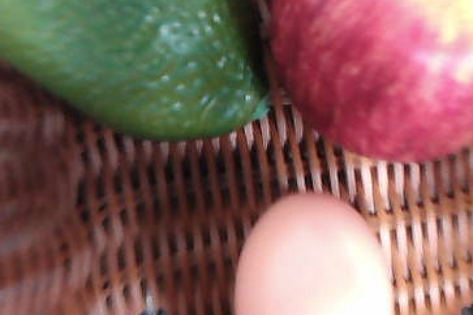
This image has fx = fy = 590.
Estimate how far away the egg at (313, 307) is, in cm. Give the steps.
Actual size ≈ 4.2 cm
Endpoints: (235, 307), (392, 307)
Apparent size = 392 - 235 = 157 px
Distance from the camera = focal length · actual size / apparent size = 590 · 4.2 / 157 = 15.8 cm
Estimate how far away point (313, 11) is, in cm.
12.5
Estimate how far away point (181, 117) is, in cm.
14.6
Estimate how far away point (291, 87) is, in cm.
15.1
